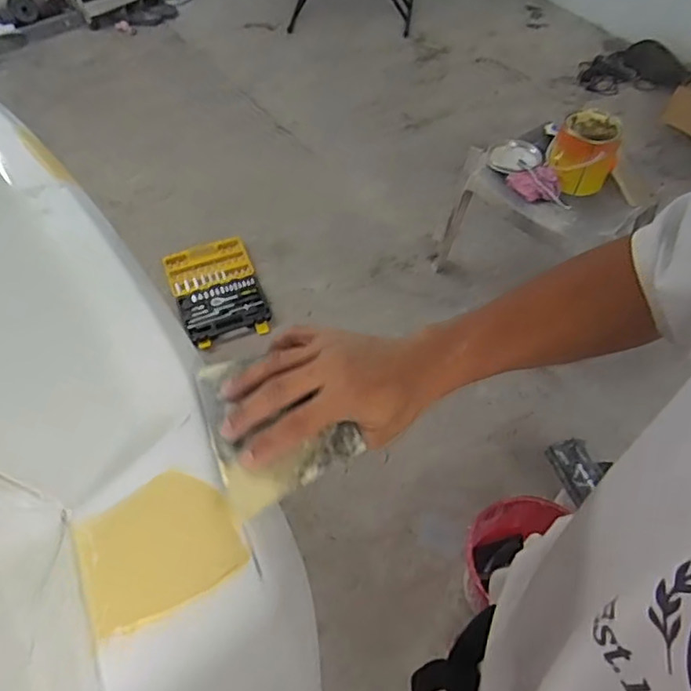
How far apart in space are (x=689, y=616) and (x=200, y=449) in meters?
0.309

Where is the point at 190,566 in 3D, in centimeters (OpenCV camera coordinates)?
(-9.7, 13.7, 37.8)

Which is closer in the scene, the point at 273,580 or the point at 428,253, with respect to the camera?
the point at 273,580

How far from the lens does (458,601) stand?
57.73 inches

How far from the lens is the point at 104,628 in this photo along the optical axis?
0.335 metres

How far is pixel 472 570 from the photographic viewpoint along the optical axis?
1.334 meters

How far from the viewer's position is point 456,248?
6.823 feet

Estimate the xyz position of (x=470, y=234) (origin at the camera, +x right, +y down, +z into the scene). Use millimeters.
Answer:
(429, -380, 2079)

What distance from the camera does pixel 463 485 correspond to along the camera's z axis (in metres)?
1.623

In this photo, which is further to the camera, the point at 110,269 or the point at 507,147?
the point at 507,147

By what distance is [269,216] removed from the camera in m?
2.255

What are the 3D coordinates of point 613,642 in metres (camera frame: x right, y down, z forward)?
(0.149, 0.165, 0.340)

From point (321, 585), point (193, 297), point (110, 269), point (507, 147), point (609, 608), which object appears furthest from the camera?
point (193, 297)

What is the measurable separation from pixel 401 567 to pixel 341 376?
1226mm

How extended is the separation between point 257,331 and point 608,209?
107.3 cm

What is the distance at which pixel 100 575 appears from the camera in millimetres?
350

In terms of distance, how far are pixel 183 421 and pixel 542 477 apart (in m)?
1.344

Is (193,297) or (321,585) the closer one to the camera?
(321,585)

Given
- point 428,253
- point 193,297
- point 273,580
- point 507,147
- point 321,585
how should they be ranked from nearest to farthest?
point 273,580 < point 321,585 < point 507,147 < point 193,297 < point 428,253

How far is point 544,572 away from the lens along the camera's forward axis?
460 millimetres

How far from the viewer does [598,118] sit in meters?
1.606

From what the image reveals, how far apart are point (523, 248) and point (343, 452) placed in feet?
5.816

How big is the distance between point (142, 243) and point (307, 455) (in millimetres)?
1927
